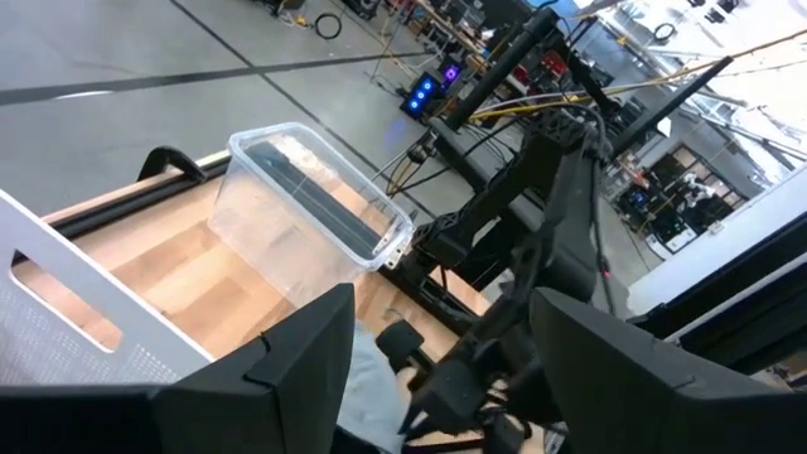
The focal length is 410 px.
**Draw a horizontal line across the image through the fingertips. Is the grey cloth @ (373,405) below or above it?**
In the image, the grey cloth @ (373,405) is below the fingertips.

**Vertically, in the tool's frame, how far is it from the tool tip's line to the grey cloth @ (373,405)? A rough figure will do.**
Looks like 32 centimeters down.

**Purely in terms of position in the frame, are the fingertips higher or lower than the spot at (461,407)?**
In the frame, the fingertips appear higher than the spot at (461,407).

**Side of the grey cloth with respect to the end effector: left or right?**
That's left.

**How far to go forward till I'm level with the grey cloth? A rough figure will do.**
Looks like 30 centimeters.

